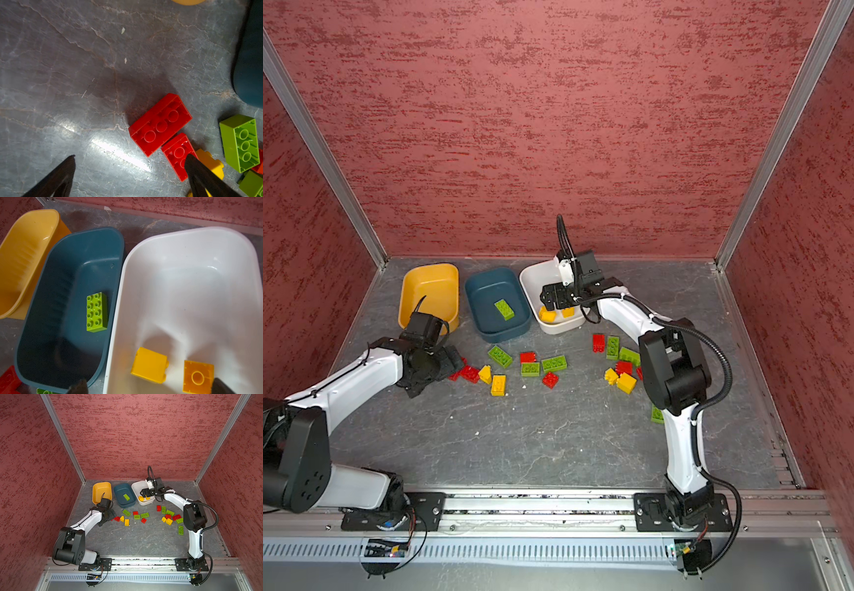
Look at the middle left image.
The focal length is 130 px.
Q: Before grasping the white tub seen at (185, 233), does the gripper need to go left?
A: Nope.
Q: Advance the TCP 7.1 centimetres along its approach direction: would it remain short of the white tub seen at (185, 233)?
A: Yep.
